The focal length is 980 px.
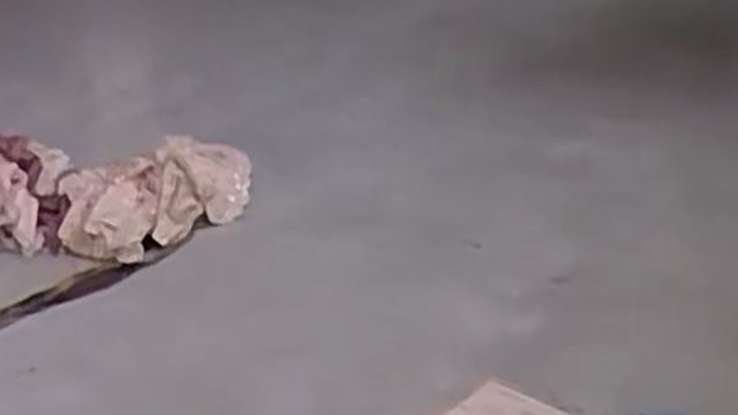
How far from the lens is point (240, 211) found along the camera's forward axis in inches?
71.34

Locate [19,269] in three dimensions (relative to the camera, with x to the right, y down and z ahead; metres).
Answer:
(-0.646, 0.115, 1.797)

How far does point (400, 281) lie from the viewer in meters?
1.637

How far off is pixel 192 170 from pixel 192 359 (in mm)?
456

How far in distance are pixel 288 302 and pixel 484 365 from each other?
0.347 metres

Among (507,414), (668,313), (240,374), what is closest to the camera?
(507,414)

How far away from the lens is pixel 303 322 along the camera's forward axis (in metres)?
1.597

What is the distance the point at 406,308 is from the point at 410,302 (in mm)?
14

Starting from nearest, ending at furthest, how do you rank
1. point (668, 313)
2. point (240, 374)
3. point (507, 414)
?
point (507, 414), point (240, 374), point (668, 313)

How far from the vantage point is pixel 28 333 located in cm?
151.1

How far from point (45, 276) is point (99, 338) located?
254 mm

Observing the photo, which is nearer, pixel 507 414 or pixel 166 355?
pixel 507 414

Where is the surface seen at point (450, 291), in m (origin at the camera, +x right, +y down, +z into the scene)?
(0.133, 0.137, 1.621)

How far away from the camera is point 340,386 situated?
1.382m

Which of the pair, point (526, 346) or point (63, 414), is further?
point (526, 346)

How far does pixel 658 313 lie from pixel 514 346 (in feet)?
0.957

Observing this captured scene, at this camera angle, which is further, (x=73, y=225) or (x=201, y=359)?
(x=73, y=225)

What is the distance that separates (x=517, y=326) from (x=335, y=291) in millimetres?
306

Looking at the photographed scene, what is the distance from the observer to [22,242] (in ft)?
5.813

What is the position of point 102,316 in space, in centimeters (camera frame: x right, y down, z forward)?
(-43.3, 17.7, 158.5)

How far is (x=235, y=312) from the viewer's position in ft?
5.242

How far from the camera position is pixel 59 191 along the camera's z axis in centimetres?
178.4

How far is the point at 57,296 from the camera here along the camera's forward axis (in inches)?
63.64
